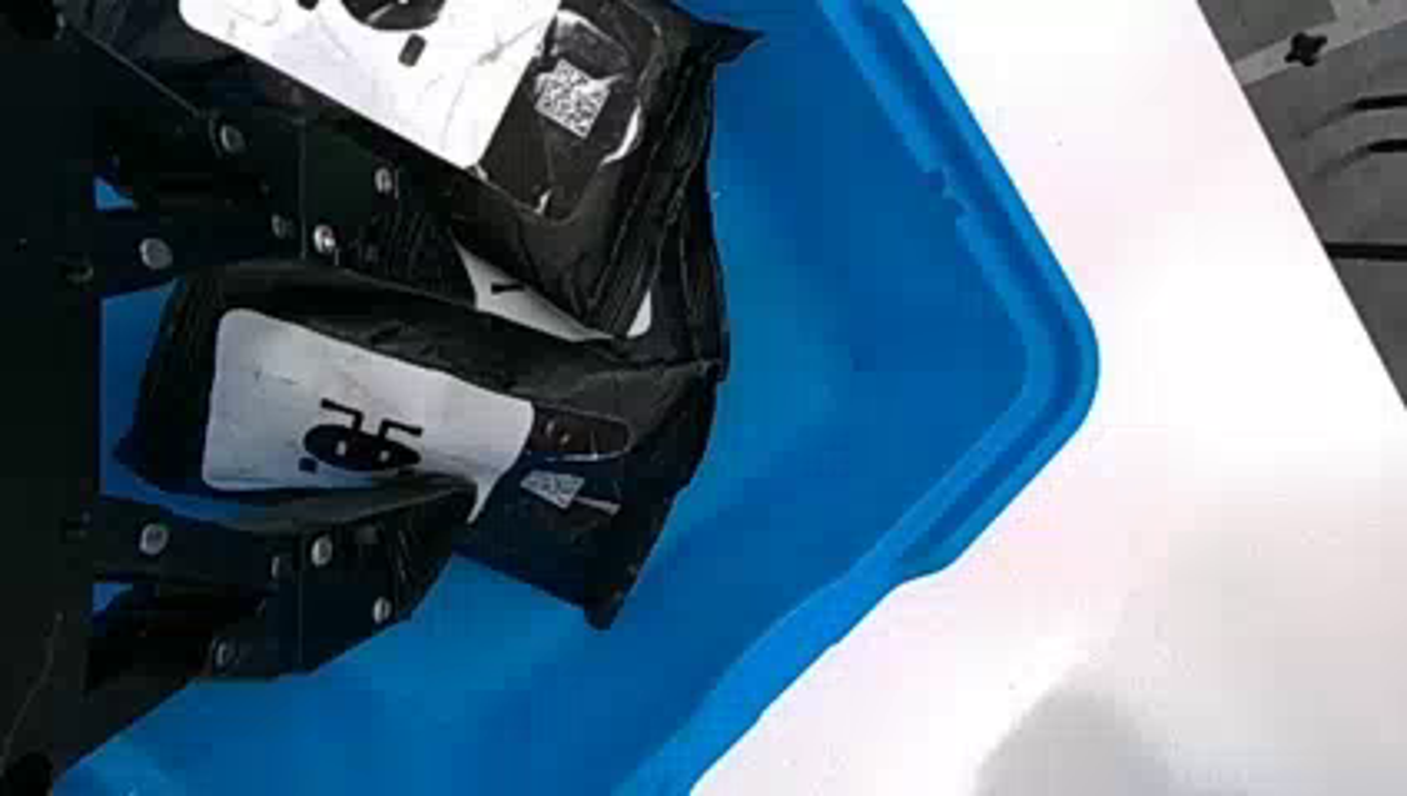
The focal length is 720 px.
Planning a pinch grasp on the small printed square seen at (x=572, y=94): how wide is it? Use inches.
0.6 in.
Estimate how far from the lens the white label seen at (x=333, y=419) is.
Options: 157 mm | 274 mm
157 mm
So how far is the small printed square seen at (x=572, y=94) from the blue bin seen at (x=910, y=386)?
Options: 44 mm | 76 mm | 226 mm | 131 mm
131 mm
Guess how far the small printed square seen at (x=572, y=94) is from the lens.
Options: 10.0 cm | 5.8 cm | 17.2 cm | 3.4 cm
17.2 cm
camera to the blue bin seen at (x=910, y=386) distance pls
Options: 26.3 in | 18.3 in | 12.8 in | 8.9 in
8.9 in
